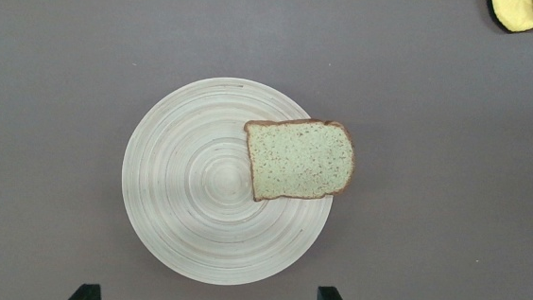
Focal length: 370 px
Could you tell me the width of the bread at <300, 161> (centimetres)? Around 13.8 centimetres
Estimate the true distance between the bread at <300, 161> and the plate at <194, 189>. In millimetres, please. Around 161 millimetres
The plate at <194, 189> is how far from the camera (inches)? Around 21.4 inches
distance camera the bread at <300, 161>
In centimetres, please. Around 49.5 centimetres
